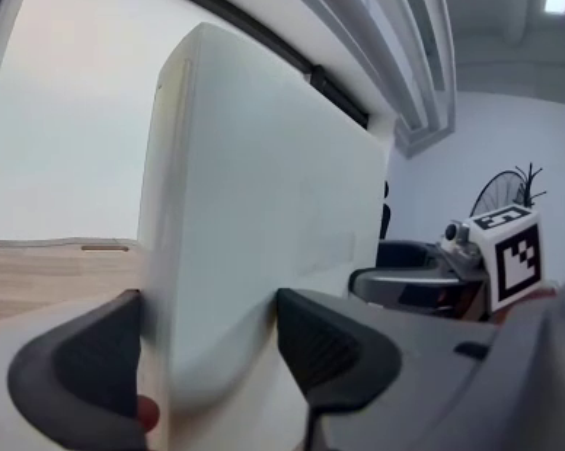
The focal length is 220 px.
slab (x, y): x=243, y=220
